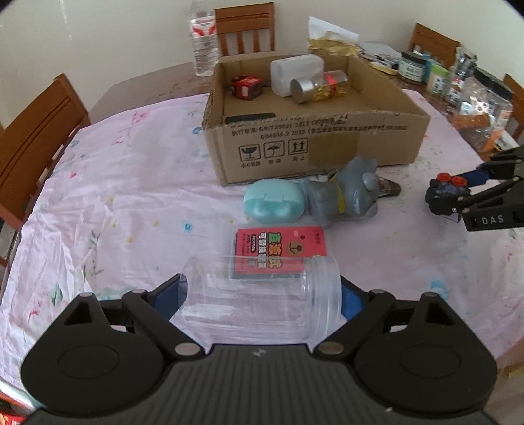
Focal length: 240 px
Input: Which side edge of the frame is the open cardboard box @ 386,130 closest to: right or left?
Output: right
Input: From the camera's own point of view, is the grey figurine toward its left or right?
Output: right
